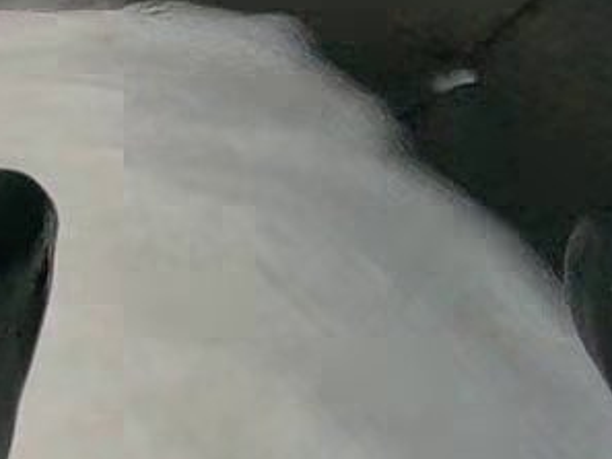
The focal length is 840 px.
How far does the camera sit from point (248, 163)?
0.399 m

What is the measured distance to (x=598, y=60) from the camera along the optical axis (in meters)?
0.395

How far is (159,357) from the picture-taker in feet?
0.987

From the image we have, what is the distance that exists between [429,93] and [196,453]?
0.992 ft

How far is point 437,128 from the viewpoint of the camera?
505 millimetres

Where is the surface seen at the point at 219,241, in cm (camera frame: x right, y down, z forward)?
(-3.6, 0.5, 34.8)

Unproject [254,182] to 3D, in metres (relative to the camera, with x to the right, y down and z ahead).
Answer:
(-0.024, -0.022, 0.386)

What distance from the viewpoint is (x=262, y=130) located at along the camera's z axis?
1.408 feet

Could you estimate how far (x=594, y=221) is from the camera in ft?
0.337

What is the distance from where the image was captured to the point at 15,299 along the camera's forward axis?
0.284ft

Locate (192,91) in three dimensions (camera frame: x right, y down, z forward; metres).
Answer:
(-0.064, -0.078, 0.461)

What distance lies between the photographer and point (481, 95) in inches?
18.44

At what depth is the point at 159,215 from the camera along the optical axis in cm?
36.1
